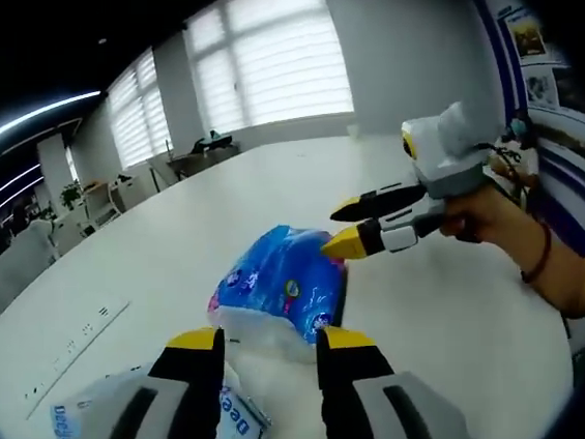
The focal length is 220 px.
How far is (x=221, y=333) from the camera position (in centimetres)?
9.7

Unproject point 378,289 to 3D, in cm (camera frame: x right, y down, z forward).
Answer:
(9.2, 7.2, 21.1)

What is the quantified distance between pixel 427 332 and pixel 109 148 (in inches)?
207.23

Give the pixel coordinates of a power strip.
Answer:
(78, 343)

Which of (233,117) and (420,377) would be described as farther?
(233,117)

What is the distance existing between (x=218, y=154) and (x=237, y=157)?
84.3 centimetres

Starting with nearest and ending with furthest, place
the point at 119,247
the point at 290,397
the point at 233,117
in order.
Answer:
the point at 290,397, the point at 119,247, the point at 233,117

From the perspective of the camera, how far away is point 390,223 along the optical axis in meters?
0.177

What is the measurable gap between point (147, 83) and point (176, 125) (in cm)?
110.2

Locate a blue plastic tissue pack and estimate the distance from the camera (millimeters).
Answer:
(280, 289), 166 millimeters

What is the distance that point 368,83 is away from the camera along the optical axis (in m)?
1.562

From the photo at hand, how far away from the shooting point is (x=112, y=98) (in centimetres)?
270.0

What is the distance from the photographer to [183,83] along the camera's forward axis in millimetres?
2125

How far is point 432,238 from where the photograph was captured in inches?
10.48

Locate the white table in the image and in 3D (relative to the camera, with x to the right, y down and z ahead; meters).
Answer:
[445, 317], at (0.148, 0.089, 0.155)

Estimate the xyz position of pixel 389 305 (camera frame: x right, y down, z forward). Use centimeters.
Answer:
(9.7, 8.3, 18.8)

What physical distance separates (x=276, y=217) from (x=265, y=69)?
2.054m

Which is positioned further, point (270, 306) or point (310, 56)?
point (310, 56)

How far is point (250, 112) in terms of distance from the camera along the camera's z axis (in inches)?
81.53

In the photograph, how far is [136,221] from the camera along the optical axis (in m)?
0.577
